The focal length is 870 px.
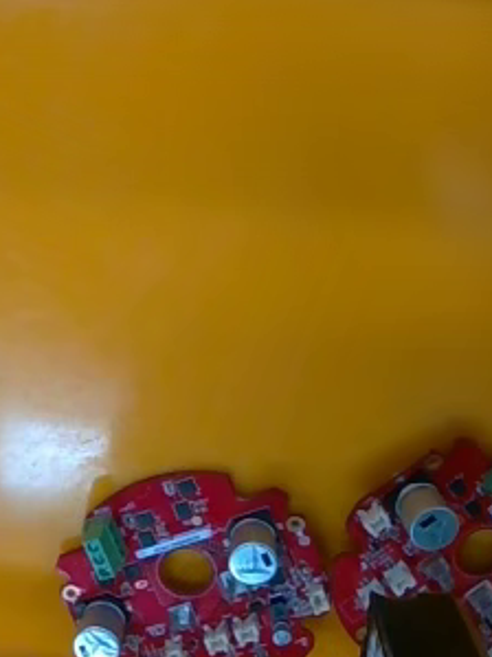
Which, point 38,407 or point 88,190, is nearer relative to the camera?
point 88,190

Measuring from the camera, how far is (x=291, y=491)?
1.007 ft

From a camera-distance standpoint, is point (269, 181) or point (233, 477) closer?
point (269, 181)

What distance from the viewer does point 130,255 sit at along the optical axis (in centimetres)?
26.3

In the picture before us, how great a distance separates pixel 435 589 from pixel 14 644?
0.514 ft

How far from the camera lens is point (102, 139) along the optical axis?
245 millimetres

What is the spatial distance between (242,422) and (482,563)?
10.1cm

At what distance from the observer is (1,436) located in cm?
29.2

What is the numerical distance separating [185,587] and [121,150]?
0.525ft

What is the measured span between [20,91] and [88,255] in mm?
54

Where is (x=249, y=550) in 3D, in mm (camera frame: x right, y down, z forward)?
(1, 71, 293)

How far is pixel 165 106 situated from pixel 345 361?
0.330ft

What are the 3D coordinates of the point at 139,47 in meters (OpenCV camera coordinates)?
(-0.030, -0.079, 0.234)

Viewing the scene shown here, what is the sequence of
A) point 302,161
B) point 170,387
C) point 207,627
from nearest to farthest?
1. point 302,161
2. point 170,387
3. point 207,627

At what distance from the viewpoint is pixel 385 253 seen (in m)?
0.267

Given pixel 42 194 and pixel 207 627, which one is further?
pixel 207 627

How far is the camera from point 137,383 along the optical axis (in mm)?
284

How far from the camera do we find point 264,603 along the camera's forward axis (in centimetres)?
31.4

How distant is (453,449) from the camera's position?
0.297m

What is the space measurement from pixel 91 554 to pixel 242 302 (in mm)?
102

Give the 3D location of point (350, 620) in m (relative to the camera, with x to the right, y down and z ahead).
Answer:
(0.035, 0.100, 0.315)

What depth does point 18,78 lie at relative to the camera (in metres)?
0.236

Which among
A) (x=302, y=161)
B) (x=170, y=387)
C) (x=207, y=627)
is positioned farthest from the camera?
(x=207, y=627)
